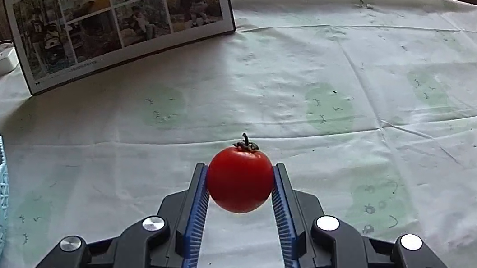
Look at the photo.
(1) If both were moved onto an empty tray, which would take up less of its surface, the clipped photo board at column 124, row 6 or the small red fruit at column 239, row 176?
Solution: the small red fruit
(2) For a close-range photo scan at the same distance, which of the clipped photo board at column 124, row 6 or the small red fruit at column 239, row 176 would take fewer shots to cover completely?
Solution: the small red fruit
